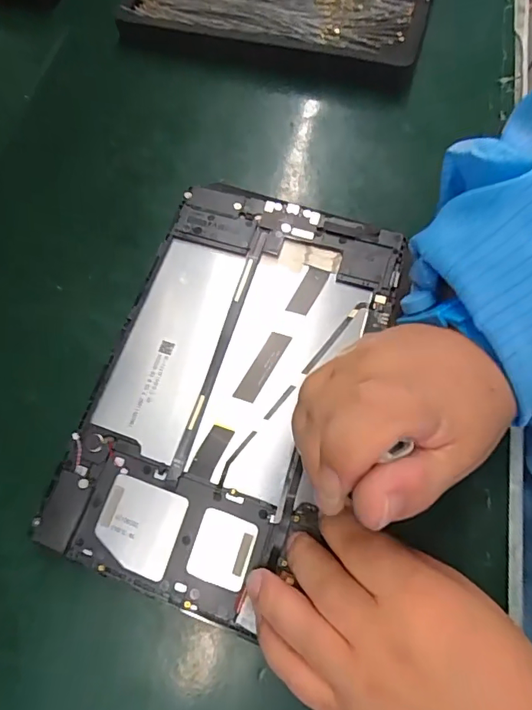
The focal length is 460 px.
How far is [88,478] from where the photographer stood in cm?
24.4

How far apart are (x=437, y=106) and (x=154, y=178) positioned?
0.22 meters

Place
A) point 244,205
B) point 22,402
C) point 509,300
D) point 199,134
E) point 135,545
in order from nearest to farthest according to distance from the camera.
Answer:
point 509,300, point 135,545, point 22,402, point 244,205, point 199,134

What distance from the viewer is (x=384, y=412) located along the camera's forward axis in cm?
16.6

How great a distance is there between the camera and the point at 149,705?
0.23m

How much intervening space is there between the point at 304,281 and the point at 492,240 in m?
0.11

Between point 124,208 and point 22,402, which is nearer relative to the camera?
point 22,402

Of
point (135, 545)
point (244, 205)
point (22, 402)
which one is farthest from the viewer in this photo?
point (244, 205)

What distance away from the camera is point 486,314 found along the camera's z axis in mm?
205

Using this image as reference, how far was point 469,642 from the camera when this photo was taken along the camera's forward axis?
18.3 cm

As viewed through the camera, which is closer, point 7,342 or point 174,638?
point 174,638

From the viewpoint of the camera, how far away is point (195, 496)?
0.809 ft

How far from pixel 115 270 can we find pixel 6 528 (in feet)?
0.56

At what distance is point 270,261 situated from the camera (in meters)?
0.29

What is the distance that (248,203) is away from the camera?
30.6 cm

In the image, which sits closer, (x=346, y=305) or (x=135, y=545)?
(x=135, y=545)

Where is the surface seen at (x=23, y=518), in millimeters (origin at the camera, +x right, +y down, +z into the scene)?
(-143, 94, 260)

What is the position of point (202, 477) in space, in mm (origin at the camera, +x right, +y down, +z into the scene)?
(-36, 64, 249)

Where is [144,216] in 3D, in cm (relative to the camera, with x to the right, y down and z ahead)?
(-9.0, -10.2, 32.2)

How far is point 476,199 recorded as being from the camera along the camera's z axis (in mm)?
210

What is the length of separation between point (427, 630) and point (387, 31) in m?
0.41

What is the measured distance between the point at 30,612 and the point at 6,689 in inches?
1.30

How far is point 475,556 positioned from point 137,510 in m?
0.17
